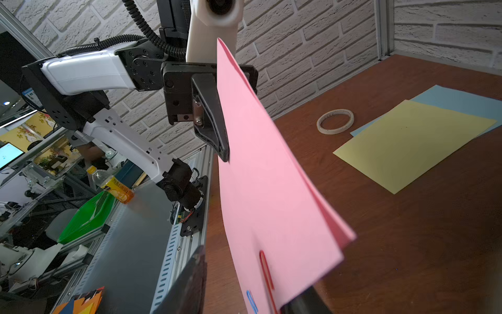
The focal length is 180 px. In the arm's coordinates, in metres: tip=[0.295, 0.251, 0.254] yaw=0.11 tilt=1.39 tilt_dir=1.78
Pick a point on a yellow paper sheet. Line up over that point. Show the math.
Yellow paper sheet: pixel (412, 144)
Where the gripper would land: below the image
Offset right in the image ≈ 0.243 m
Offset up in the image ≈ 0.238 m
Image right, in the arm's axes = (cos(yaw), sin(yaw)) = (cos(0.11), sin(0.11)) = (0.994, 0.110)
Image up, in the arm's axes = (-sin(yaw), cos(yaw)) = (-0.110, 0.994)
Move = offset right · image right + offset up · image up = 0.243 · (0.994, 0.110) + 0.238 · (-0.110, 0.994) = (0.215, 0.263) m
New position = tip + move = (0.295, 0.251) + (0.215, 0.263) = (0.510, 0.514) m
Length of the move = √(0.215² + 0.263²) = 0.340 m
Lined up already (within 0.02 m)? 0.340 ≥ 0.02, so no
